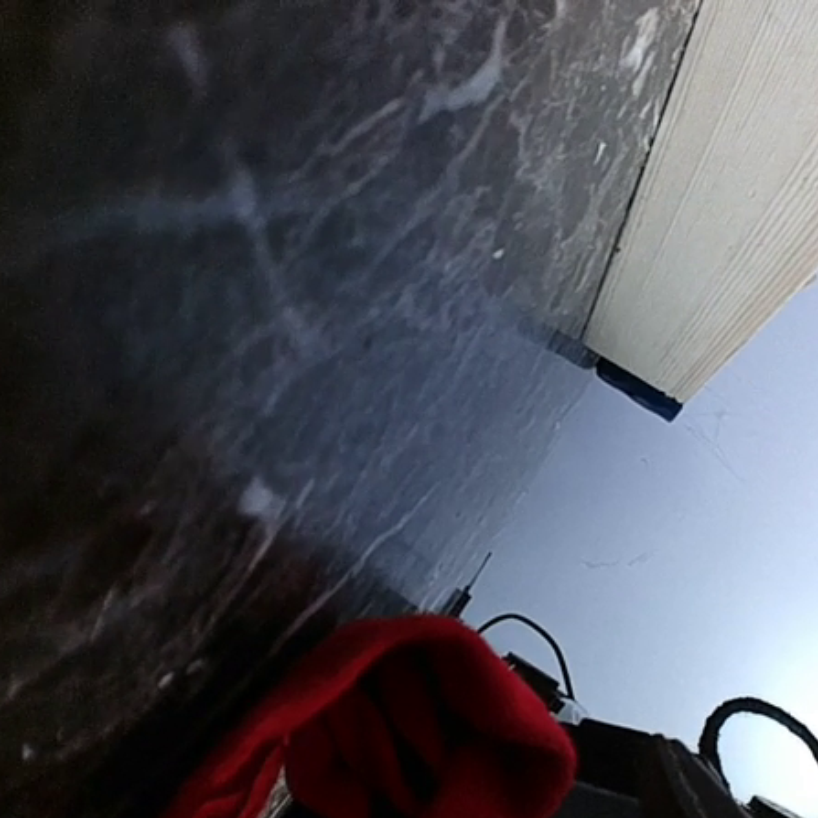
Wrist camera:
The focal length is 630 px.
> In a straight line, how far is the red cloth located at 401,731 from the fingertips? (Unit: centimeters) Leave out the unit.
1.9
